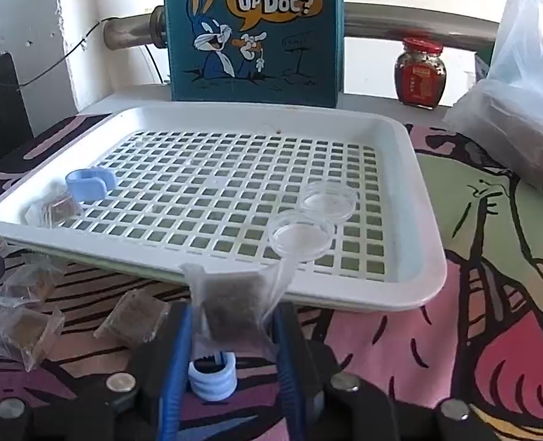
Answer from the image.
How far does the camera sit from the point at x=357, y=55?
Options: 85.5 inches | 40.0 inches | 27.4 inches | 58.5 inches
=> 58.5 inches
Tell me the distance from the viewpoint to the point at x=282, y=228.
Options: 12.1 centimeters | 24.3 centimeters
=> 24.3 centimeters
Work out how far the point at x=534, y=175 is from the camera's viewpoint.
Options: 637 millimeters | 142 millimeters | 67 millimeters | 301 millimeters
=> 301 millimeters
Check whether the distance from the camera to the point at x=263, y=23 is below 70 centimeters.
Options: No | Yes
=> Yes
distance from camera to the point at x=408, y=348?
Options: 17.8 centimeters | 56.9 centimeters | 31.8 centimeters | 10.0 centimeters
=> 17.8 centimeters
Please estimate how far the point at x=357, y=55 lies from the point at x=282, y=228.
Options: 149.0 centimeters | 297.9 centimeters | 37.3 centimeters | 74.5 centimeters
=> 149.0 centimeters
